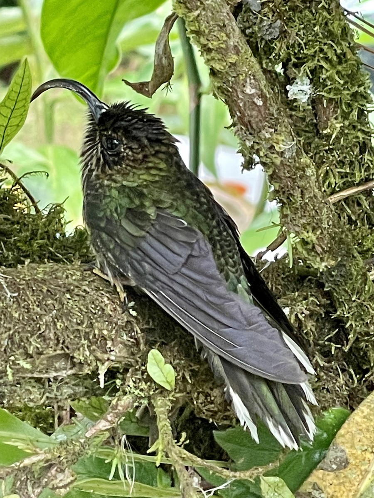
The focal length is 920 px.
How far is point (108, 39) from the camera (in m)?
0.280
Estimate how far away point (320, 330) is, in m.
0.250
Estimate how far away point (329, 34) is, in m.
0.241
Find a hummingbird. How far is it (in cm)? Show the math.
Location: (188, 262)
Edges: (59, 78), (308, 439)
Size in the image = √((308 - 59)² + (439 - 78)²) = 439 px
Physical size ≈ 11.5 cm
Distance = focal length × physical size / size in the image = 920 × 11.5 / 439 = 24.1 cm
